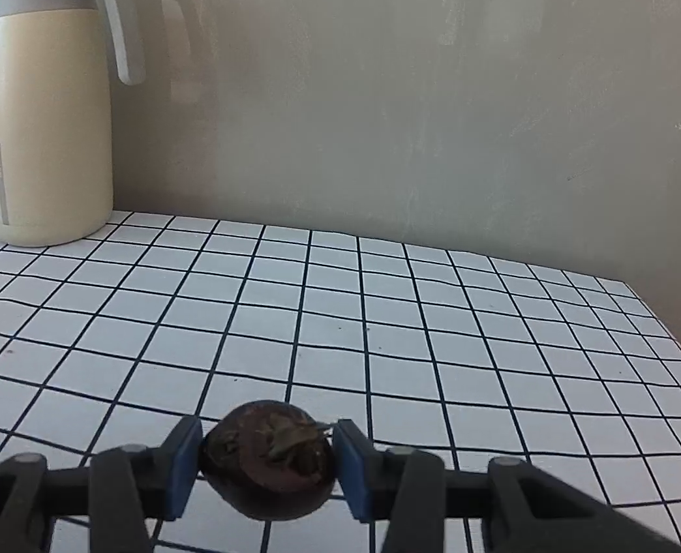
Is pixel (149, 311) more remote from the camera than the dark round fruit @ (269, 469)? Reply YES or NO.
YES
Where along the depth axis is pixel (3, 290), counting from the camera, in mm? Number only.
317
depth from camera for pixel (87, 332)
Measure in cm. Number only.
29.2
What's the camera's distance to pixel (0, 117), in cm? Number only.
32.5
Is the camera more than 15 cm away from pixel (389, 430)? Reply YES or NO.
YES
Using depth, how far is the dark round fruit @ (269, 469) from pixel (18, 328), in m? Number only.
0.259
